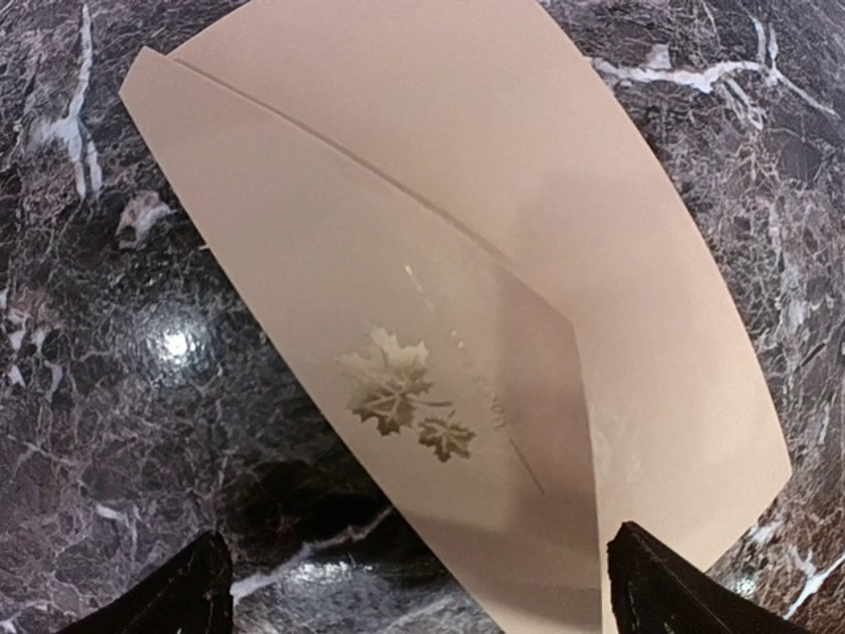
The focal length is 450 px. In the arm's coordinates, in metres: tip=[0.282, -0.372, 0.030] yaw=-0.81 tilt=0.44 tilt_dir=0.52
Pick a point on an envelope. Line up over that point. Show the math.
Envelope: at (441, 217)
Where the gripper would land: (416, 535)
Gap right in the picture ≈ 0.006 m
Gap up in the picture ≈ 0.077 m
Picture right, in the arm's axes = (cos(yaw), sin(yaw)) = (cos(-0.81), sin(-0.81)) = (0.689, -0.724)
Picture up, in the arm's axes = (-sin(yaw), cos(yaw)) = (0.724, 0.689)
Move = gap right · picture right + gap up · picture up = 0.006 · (0.689, -0.724) + 0.077 · (0.724, 0.689) = (0.060, 0.049) m
Target = tip + move = (0.282, -0.372) + (0.060, 0.049) = (0.342, -0.323) m
Length of the move = √(0.060² + 0.049²) = 0.077 m
Lined up before moving (within 0.02 m)? 0.077 ≥ 0.02, so no
